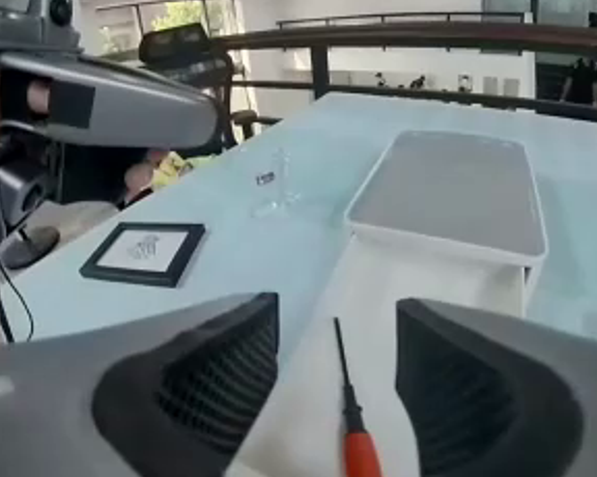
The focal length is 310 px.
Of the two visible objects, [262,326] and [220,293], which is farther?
[220,293]

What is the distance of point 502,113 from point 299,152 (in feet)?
1.939

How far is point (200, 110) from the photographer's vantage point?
0.131 meters

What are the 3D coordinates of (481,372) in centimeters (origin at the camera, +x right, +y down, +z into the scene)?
(4.5, 3.7, 7.5)

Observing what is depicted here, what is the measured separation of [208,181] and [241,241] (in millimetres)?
200

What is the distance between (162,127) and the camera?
0.421 ft

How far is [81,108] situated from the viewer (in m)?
0.112

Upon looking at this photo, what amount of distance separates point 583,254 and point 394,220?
276mm

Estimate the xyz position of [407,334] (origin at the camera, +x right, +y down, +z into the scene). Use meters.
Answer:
(0.038, 0.036, 0.112)

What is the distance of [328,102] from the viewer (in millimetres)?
907

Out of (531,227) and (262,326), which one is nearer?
(262,326)

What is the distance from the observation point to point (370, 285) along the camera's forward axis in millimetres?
339

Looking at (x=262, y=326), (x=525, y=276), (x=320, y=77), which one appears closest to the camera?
(x=262, y=326)

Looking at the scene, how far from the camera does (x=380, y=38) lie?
853 mm

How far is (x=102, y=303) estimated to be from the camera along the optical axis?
0.371 meters

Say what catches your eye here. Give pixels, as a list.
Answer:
- red handle (361, 465)

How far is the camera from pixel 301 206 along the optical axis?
49.4cm

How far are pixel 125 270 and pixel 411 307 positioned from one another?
39.3cm
